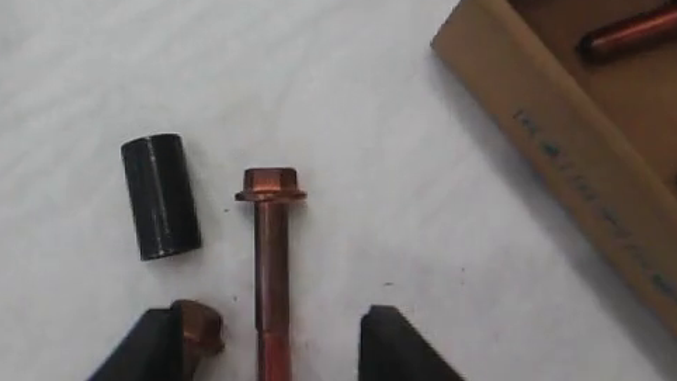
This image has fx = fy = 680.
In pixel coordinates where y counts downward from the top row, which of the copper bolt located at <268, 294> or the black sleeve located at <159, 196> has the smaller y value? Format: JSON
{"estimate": "the black sleeve"}
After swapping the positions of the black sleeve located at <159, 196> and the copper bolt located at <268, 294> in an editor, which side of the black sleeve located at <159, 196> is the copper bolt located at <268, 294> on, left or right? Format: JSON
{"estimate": "left"}
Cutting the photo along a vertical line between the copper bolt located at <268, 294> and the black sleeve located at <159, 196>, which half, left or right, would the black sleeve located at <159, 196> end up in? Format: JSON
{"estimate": "left"}
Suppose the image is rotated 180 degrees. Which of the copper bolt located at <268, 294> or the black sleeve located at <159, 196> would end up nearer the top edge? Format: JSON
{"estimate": "the copper bolt"}
